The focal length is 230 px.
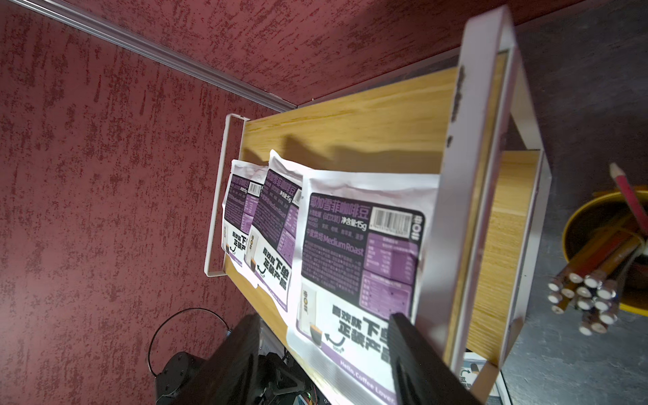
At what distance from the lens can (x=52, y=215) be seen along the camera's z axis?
20.47 inches

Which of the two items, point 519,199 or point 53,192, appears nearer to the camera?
point 519,199

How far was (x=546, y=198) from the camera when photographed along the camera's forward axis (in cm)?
32.2

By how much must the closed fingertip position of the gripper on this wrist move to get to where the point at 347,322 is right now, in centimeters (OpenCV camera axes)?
(1.5, 1.4, 3.2)

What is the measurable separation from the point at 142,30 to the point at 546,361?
3.188 feet

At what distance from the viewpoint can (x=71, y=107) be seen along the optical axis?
1.722 ft

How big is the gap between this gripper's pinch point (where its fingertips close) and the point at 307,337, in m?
0.066

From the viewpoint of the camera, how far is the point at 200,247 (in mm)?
732

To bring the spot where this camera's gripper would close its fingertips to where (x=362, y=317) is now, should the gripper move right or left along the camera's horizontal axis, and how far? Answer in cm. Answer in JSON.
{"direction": "right", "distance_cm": 2.2}

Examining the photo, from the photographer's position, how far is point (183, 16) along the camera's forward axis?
1.565ft

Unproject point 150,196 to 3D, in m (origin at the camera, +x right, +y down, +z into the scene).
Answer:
(-0.476, -0.005, 0.636)

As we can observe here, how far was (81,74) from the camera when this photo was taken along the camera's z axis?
53.0cm

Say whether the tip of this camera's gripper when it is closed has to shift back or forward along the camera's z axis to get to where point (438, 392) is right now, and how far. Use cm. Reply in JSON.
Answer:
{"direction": "back", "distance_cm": 3.4}

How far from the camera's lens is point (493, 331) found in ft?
0.739

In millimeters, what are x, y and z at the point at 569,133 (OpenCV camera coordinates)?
(342, -82, 310)

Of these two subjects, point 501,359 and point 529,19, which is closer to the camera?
point 501,359

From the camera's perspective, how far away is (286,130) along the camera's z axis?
0.232m

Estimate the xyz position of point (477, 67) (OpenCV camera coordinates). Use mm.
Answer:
(61, -47, 88)

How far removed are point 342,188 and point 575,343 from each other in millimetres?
390

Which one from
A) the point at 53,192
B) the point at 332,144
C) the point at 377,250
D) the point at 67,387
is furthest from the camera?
the point at 67,387

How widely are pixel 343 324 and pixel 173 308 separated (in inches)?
30.53

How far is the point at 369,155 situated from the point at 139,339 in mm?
847

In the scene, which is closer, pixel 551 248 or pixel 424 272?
pixel 424 272

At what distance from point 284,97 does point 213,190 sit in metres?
0.396

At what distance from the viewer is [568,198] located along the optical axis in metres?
0.305

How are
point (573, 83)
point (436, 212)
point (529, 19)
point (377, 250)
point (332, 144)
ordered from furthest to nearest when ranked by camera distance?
point (529, 19) → point (573, 83) → point (332, 144) → point (377, 250) → point (436, 212)

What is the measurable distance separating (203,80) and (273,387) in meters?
0.771
